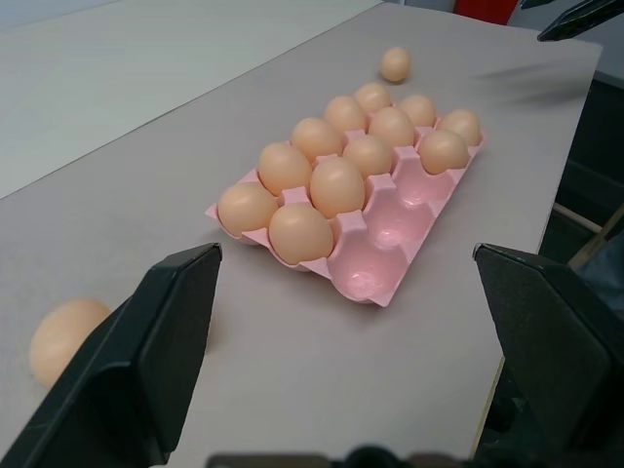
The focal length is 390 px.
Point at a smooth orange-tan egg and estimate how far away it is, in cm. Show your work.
Location: (299, 233)
Endpoints: (270, 239), (329, 224)
Size in the image = sqrt((329 - 270)^2 + (239 - 224)^2) = 61 px
Physical size: about 3.7 cm
Distance = focal length * physical size / size in the image = 390 * 3.7 / 61 = 23.7 cm
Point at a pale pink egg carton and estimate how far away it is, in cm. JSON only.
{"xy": [380, 238], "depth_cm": 27.4}
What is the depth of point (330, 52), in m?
0.545
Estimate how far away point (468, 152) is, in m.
0.315
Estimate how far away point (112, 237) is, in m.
0.274
